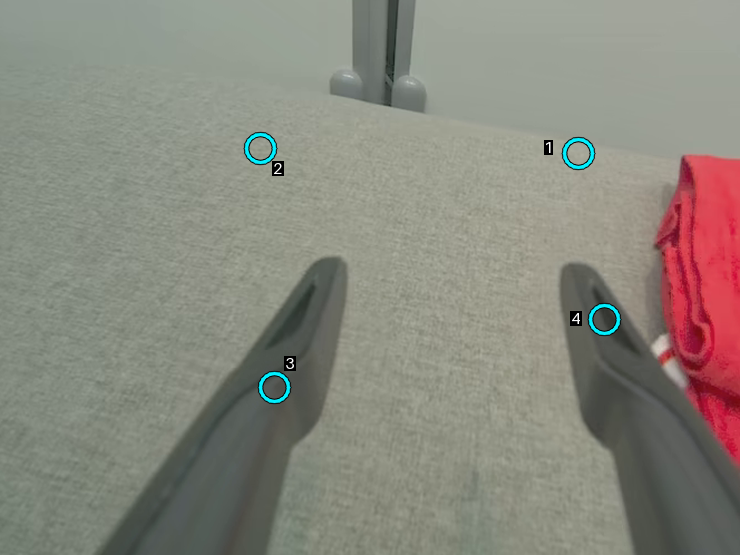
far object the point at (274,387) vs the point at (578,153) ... The point at (578,153).
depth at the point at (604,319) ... 0.09 m.
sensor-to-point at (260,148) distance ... 0.27 m.
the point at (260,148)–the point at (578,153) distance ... 0.18 m.
